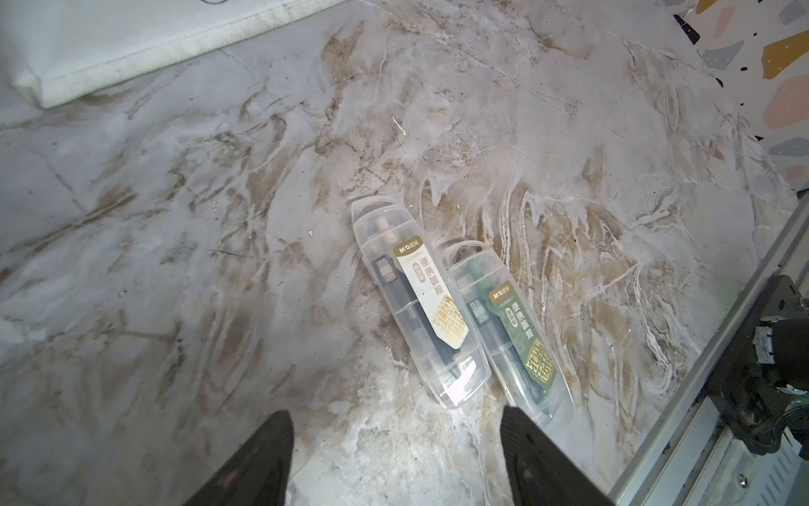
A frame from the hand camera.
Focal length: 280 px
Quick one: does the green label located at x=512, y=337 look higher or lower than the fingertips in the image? higher
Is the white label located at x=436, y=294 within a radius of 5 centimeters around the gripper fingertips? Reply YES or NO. NO
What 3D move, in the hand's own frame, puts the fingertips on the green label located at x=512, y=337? right: 7.7 centimeters, then down: 4.3 centimeters, then forward: 9.0 centimeters
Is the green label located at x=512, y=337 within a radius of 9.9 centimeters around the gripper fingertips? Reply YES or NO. NO
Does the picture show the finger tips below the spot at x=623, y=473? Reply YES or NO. NO
